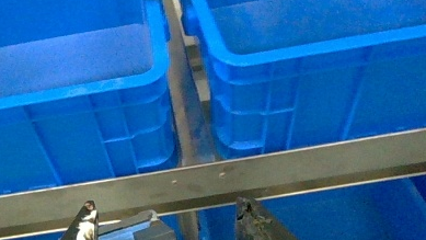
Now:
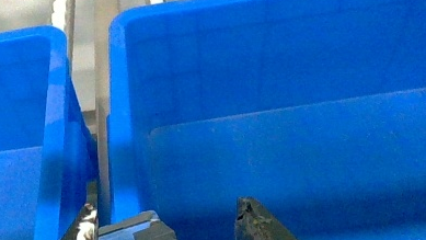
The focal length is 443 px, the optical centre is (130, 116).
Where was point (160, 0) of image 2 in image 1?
out of view
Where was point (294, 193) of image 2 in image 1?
[293, 43]
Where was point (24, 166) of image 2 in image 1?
[103, 39]
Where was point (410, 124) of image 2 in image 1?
[372, 1]
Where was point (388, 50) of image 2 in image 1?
out of view
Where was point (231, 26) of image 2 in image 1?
out of view
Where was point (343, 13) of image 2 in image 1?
out of view
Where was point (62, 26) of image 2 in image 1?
out of view
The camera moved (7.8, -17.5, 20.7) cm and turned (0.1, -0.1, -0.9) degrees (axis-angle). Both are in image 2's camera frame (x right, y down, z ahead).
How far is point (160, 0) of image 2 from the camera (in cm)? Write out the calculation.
Match in image 1: out of view, so can't triangulate
Depth ≈ 74.5 cm
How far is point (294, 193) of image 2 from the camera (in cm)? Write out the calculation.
Match in image 1: (293, 43)
Lens distortion: small
Corrected for the turn = (293, 43) rotated by (-0.1, 0.1, 0.9) degrees = (295, 46)
Parallax in y = 46 − 193 = -147 px
Pixels from centre = 46 − 116 = -70 px
Depth = (focal length × move down − pixels from centre × move ahead) ÷ parallax = (443 × (-17.5) − (-70) × 20.7) ÷ (-147) = (-7752.5 − (-1449)) ÷ (-147) = -6303.5 ÷ (-147) = 42.9 cm
